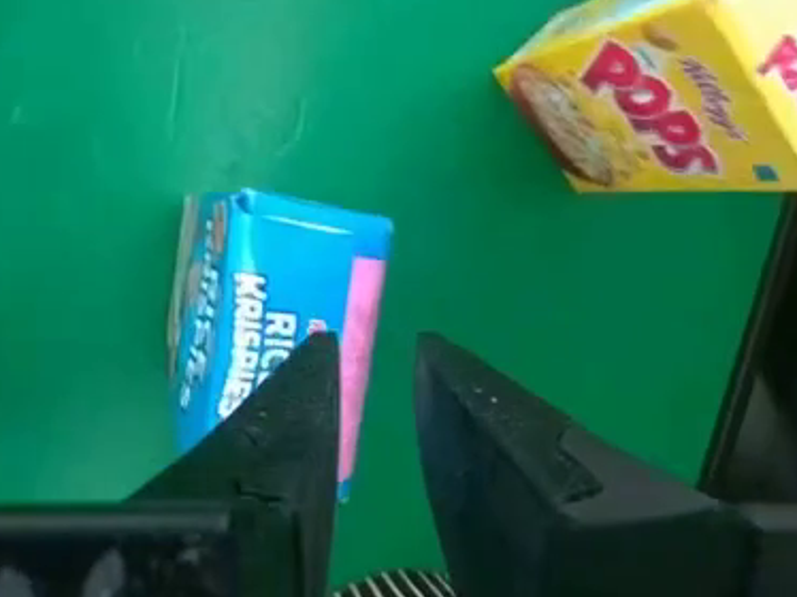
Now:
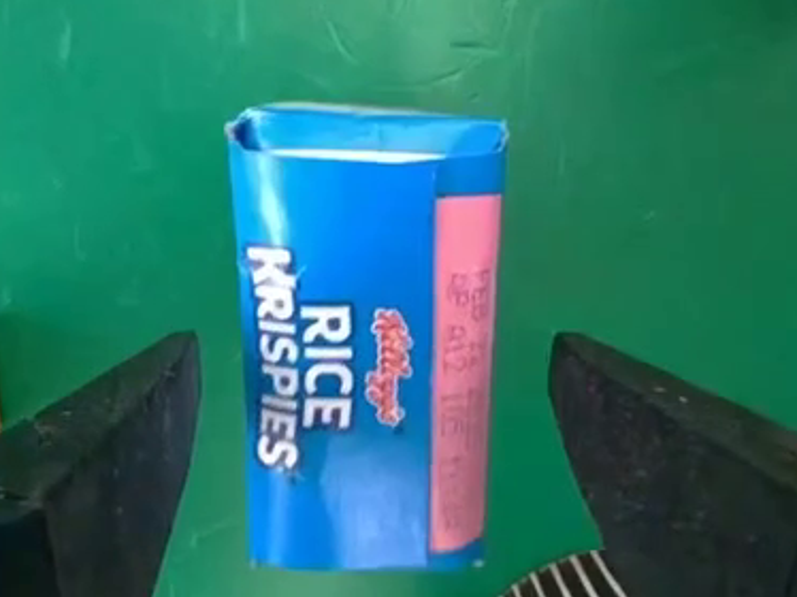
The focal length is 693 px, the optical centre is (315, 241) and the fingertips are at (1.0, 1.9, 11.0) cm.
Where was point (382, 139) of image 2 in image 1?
[321, 218]
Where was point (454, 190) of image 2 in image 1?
[363, 254]
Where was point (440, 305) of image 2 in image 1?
[347, 321]
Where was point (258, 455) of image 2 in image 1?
[218, 410]
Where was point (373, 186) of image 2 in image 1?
[316, 244]
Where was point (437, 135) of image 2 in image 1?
[351, 220]
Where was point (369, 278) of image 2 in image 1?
[309, 299]
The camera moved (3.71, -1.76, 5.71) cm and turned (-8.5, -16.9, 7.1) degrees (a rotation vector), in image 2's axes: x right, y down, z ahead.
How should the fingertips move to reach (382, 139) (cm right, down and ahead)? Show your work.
Same point in image 1: (321, 218)
Lens distortion: small
Without the rotation = (321, 218) rotated by (8.5, 16.9, -7.1) degrees = (524, 96)
Disparity in x = 524 - 382 = 142 px
Pixels from centre = 524 - 315 = 209 px
Depth = (focal length × move right - pixels from centre × move ahead) / disparity = (693 × 3.71 - 209 × 5.71) / 142 = (2571.03 - 1193.39) / 142 = 1377.64 / 142 = 9.7 cm
Right of the camera = (x - centre x) × depth / focal length = (382 - 315) × 9.7 / 693 = 0.9 cm
Down from the camera = (y - centre y) × depth / focal length = (139 - 241) × 9.7 / 693 = -1.4 cm
Offset = (right, down, depth) - fingertips = (0.9, -1.4, 9.7) - (1.0, 1.9, 11.0) = (-0.1, -3.3, -1.3) cm
Would closing now pinch that exact spot? no
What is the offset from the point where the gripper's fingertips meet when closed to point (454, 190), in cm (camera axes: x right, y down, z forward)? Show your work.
Same point in image 1: (363, 254)
Lens distortion: small
Without the rotation = (363, 254) rotated by (8.5, 16.9, -7.1) degrees = (575, 128)
Disparity in x = 575 - 454 = 121 px
Pixels from centre = 575 - 315 = 260 px
Depth = (focal length × move right - pixels from centre × move ahead) / disparity = (693 × 3.71 - 260 × 5.71) / 121 = (2571.03 - 1484.6) / 121 = 1086.43 / 121 = 9.0 cm
Right of the camera = (x - centre x) × depth / focal length = (454 - 315) × 9.0 / 693 = 1.8 cm
Down from the camera = (y - centre y) × depth / focal length = (190 - 241) × 9.0 / 693 = -0.7 cm
Offset = (right, down, depth) - fingertips = (1.8, -0.7, 9.0) - (1.0, 1.9, 11.0) = (0.8, -2.6, -2.0) cm
Would closing now pinch that exact spot? no
